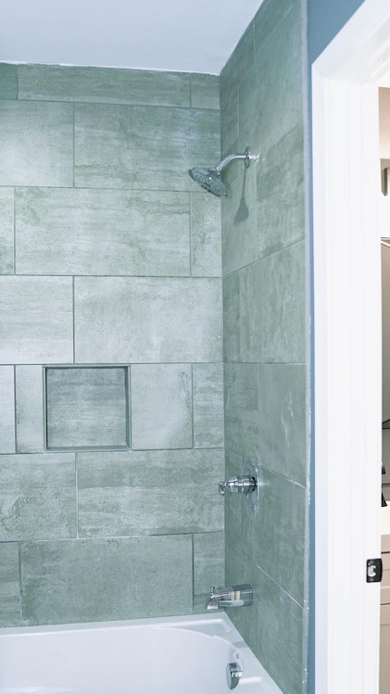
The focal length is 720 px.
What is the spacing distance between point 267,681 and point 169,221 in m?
1.66

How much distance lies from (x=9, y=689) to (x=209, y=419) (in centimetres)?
123

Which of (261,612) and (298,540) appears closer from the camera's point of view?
(298,540)

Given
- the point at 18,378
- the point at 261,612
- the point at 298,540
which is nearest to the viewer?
the point at 298,540

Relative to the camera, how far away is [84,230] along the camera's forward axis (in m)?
2.74

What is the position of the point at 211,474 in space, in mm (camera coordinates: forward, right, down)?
(2822, 66, 504)

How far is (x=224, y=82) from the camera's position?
2.78 metres

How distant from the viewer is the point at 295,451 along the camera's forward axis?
6.41 feet

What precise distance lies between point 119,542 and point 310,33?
1878 millimetres

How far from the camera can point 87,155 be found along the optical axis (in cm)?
275

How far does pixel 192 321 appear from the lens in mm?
2816

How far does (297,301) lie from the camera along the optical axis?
6.32 ft

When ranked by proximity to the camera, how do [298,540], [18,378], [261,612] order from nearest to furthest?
1. [298,540]
2. [261,612]
3. [18,378]

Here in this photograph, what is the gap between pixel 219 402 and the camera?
2.83 meters

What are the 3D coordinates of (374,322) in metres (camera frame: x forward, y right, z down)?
(1.76, 0.44, -0.06)

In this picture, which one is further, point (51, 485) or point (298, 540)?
point (51, 485)

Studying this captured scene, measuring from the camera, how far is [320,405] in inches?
70.5

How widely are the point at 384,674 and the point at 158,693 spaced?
828 mm

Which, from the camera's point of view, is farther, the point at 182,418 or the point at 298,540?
the point at 182,418

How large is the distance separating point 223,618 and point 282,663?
686mm

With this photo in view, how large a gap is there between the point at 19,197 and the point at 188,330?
802 millimetres

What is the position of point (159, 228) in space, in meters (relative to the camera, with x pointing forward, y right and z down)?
(2.80, -0.14, -0.46)

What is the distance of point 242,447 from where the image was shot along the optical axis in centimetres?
255
